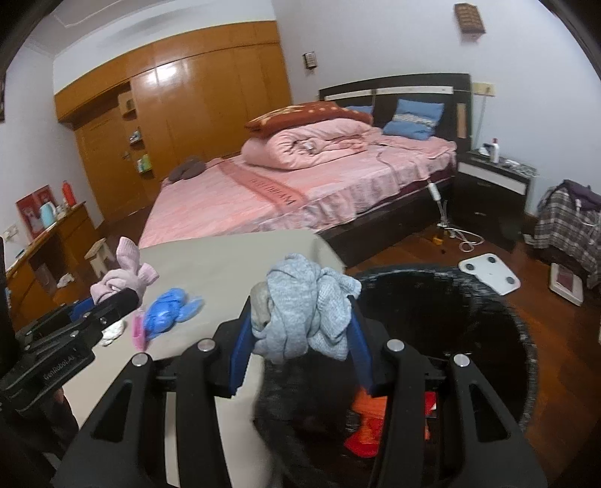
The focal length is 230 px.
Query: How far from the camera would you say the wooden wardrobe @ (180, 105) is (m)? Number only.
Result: 2.397
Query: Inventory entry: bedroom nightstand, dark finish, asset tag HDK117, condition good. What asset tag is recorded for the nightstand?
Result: The nightstand's asset tag is HDK117.
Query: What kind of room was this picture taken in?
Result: It was taken in a bedroom with a wooden floor and pale walls.
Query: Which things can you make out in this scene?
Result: I can see a bed with pillows and a quilt, a wooden wardrobe, a dark nightstand, a bin lined with black plastic, a bundled grey cloth item, a pink plush toy and a crumpled blue item.
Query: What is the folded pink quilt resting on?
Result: On the bed.
